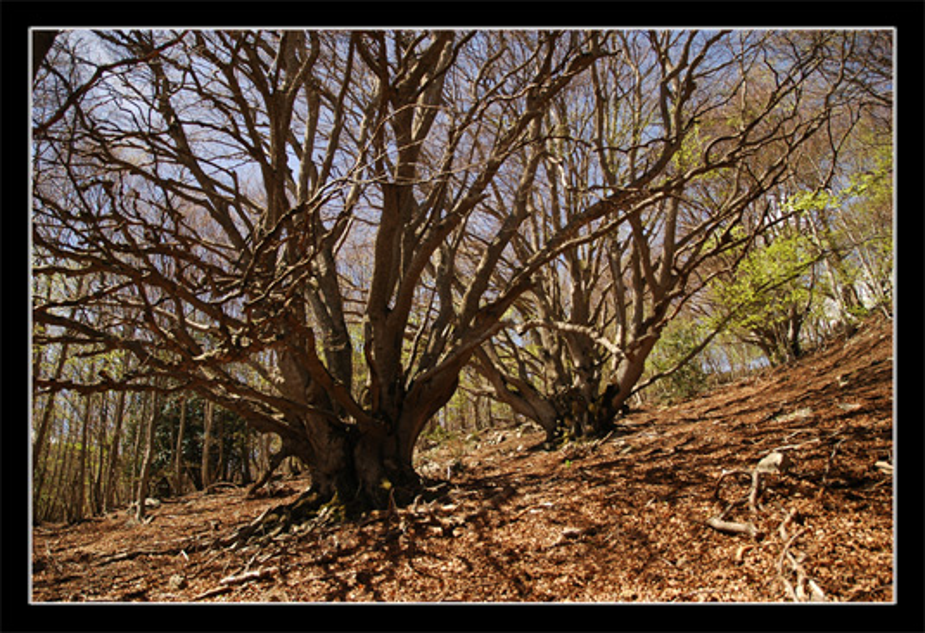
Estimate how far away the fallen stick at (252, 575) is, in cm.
277.7
